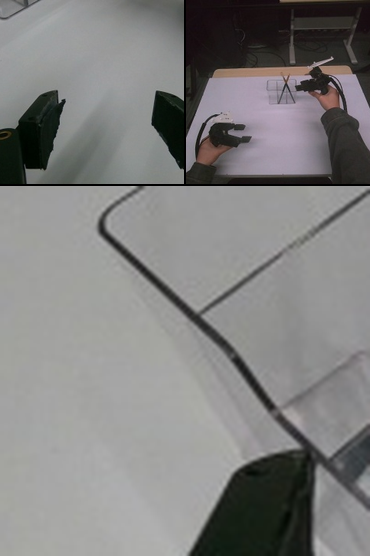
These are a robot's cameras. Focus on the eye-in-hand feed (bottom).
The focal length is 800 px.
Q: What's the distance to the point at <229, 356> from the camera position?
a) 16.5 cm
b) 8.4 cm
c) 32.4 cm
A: a
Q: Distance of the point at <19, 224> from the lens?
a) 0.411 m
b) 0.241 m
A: a
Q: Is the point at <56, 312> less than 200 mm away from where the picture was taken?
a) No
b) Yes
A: a
